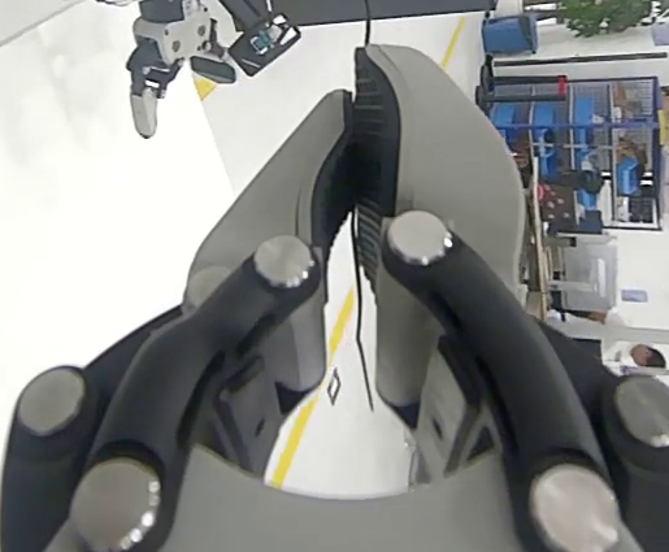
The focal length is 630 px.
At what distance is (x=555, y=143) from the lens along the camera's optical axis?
5291 mm

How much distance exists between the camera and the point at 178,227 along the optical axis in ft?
2.808

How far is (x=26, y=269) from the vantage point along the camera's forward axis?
629 millimetres

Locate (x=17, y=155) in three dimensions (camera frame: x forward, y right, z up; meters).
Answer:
(0.591, -0.300, 0.111)

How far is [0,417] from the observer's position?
24.84 inches

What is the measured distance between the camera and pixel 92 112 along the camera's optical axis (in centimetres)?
67.6

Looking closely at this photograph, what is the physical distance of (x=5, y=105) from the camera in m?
0.568

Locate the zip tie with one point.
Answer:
(363,14)

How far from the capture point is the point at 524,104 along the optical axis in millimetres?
5346

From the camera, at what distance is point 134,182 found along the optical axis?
76.0cm
